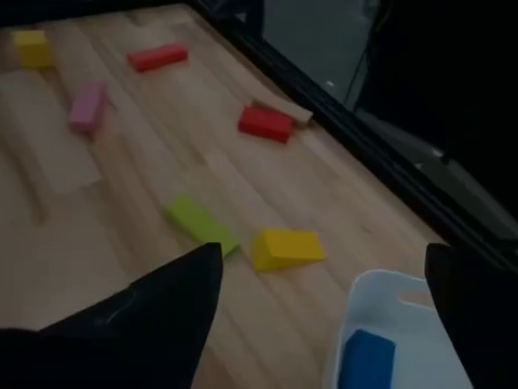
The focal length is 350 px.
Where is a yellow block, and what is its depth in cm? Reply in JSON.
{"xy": [287, 246], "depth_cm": 30.8}
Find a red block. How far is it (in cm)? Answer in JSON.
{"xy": [266, 121], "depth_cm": 41.1}
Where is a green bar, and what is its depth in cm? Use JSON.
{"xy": [202, 225], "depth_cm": 31.0}
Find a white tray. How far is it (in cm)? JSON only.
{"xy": [398, 324], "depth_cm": 28.3}
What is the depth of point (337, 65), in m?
2.229
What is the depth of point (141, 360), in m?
0.061
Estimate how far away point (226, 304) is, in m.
0.285
